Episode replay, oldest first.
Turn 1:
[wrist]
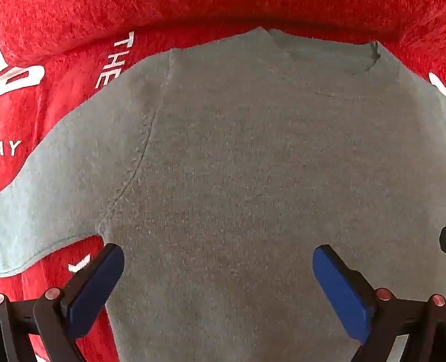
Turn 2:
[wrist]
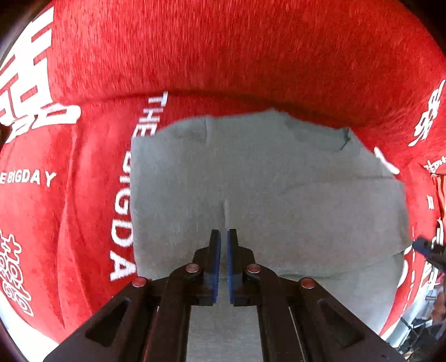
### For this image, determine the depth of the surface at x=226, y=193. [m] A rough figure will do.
Approximately 0.18 meters.

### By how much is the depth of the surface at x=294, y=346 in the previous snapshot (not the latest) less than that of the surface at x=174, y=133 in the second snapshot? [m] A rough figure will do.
0.06 meters.

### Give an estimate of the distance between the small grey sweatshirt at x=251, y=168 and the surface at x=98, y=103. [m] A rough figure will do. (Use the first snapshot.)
Approximately 0.16 meters.

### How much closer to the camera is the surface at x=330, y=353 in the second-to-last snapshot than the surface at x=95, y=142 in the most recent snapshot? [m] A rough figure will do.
0.07 meters.

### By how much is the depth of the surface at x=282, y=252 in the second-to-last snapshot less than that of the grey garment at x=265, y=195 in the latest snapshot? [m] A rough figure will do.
0.03 meters.

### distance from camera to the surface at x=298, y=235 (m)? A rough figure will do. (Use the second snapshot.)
Approximately 0.17 meters.

